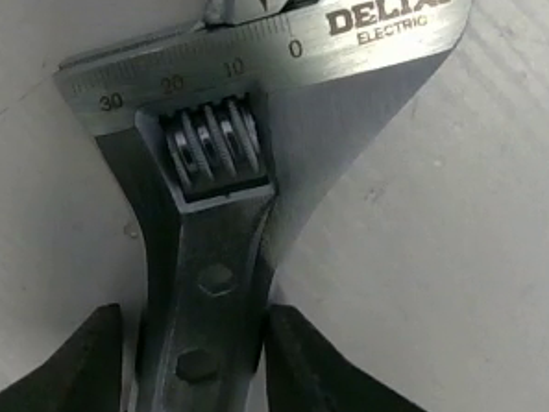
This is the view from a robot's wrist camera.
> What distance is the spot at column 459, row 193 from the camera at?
approximately 141 millimetres
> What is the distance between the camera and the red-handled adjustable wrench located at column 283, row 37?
approximately 111 millimetres
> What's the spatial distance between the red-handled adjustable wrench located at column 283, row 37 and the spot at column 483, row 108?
approximately 44 millimetres
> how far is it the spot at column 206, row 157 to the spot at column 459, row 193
approximately 51 millimetres
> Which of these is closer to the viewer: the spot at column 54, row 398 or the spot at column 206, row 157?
the spot at column 54, row 398
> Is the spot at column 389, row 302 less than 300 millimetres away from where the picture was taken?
yes
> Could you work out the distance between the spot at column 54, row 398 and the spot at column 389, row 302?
approximately 78 millimetres
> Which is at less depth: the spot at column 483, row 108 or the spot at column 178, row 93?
the spot at column 178, row 93
